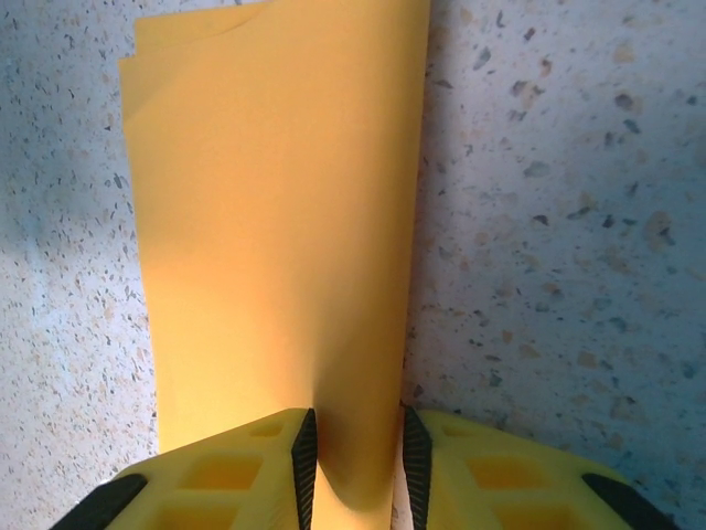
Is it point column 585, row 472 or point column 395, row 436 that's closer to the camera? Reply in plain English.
point column 585, row 472

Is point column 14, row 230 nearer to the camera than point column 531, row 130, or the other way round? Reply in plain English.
Point column 531, row 130, by the look of it.

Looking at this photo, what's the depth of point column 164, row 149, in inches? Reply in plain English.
4.6in.

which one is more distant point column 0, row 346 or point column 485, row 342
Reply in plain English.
Point column 0, row 346, I'd say.

